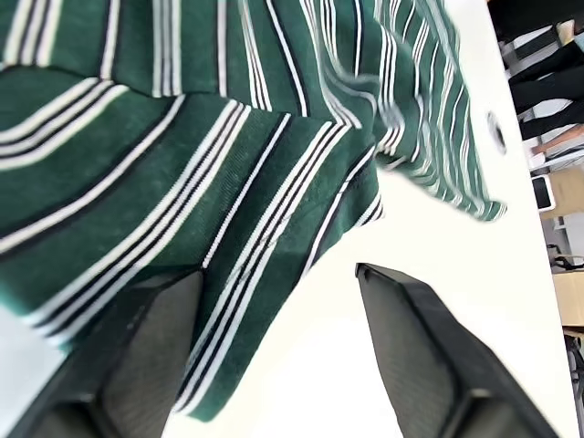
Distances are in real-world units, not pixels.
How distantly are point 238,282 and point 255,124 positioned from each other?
0.06m

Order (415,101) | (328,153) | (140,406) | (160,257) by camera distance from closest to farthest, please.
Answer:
(140,406) → (160,257) → (328,153) → (415,101)

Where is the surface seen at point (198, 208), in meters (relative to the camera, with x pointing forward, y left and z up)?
(0.103, 0.034, 0.011)

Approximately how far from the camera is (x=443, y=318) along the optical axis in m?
0.06

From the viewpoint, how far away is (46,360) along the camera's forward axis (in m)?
0.07

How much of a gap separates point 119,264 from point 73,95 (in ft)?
0.17

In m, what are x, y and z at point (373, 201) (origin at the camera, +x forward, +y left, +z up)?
(0.152, -0.047, 0.021)

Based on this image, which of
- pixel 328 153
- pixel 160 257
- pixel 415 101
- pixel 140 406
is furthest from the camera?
pixel 415 101

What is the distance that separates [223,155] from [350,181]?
0.06m

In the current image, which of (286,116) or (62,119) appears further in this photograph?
(286,116)

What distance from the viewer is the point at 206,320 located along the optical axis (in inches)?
3.77

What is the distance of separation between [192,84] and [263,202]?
0.05 meters

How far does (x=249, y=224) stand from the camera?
109 millimetres

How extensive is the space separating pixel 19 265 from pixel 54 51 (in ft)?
0.21

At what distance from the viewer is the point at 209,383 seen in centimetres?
9.3

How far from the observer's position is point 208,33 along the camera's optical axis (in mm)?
103

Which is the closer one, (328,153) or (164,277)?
(164,277)

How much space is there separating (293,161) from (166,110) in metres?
0.05

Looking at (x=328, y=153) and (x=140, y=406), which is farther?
(x=328, y=153)

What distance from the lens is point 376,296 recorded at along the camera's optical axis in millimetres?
87

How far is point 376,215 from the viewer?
0.525 ft

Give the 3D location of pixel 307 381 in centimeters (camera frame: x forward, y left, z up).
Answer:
(11.7, -0.8, -6.0)

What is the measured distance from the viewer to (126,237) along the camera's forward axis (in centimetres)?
9.2
